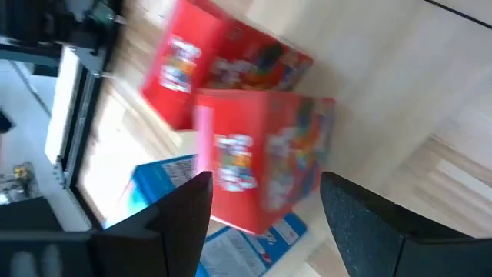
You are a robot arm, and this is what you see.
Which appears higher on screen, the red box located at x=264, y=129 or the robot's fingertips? The red box located at x=264, y=129.
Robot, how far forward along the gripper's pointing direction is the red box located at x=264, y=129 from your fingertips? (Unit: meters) 0.014 m.
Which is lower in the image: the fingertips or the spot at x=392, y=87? The fingertips.
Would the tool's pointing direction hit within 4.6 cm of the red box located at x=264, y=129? Yes.
